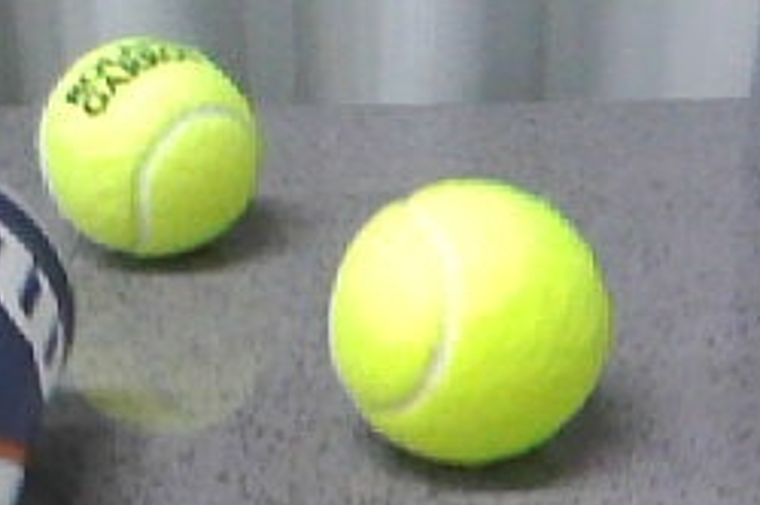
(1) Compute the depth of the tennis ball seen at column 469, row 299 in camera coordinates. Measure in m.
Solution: 0.33
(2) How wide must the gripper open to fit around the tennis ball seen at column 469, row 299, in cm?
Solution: 7
